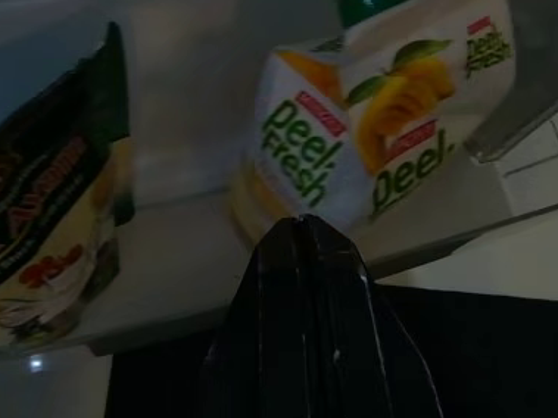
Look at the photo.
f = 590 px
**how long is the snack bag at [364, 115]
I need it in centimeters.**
roughly 12.2 centimeters

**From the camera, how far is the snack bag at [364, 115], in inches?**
roughly 7.6 inches

